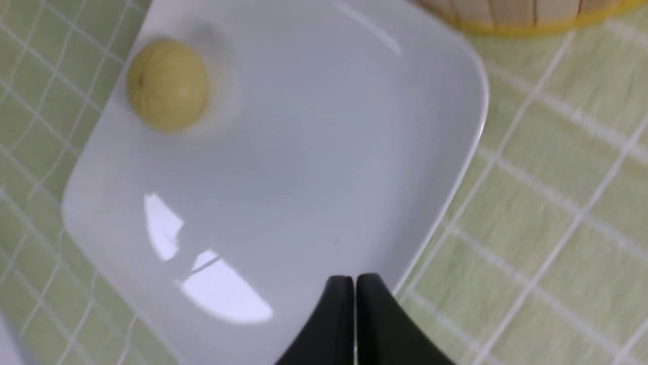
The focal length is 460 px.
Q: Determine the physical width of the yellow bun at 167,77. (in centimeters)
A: 5.2 centimeters
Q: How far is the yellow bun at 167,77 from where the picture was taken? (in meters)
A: 0.284 meters
